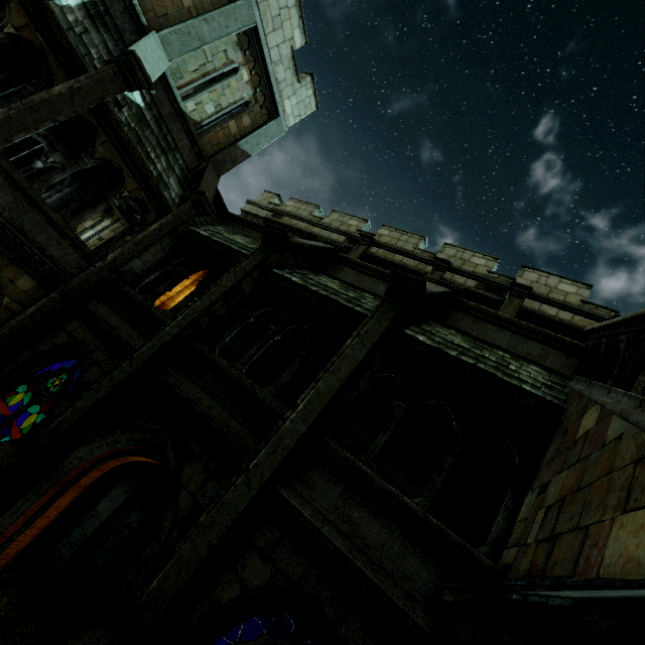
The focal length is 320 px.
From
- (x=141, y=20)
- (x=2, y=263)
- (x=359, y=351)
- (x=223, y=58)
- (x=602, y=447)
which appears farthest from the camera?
(x=223, y=58)

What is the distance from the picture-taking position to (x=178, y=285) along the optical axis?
14719 mm

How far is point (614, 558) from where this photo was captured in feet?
5.81

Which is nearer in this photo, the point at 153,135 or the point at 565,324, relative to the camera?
the point at 153,135

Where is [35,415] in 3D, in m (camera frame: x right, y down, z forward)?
(-10.42, 3.39, 11.72)

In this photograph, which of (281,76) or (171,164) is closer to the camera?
(171,164)

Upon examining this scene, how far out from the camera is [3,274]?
6.99 metres

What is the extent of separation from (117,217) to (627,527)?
73.4 ft

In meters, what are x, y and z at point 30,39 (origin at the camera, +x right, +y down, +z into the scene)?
(-5.45, -5.28, 6.02)

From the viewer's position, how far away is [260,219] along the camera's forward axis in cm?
1747

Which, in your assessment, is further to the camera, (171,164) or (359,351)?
(171,164)

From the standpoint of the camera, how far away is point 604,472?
7.98 feet

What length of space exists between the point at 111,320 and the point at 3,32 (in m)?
5.47

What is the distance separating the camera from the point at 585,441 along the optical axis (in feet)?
10.5

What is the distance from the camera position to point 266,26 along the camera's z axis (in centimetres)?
1026

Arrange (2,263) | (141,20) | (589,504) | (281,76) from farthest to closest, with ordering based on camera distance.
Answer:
(281,76) > (141,20) > (2,263) > (589,504)

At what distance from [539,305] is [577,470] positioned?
9.40 metres

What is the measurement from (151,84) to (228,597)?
9575 mm

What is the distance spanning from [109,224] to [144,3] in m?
12.7

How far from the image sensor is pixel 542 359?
654 cm

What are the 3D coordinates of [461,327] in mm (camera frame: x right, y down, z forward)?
(3159, 103, 7352)

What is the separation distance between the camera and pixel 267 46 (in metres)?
10.6

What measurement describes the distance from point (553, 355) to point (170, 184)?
10349 mm
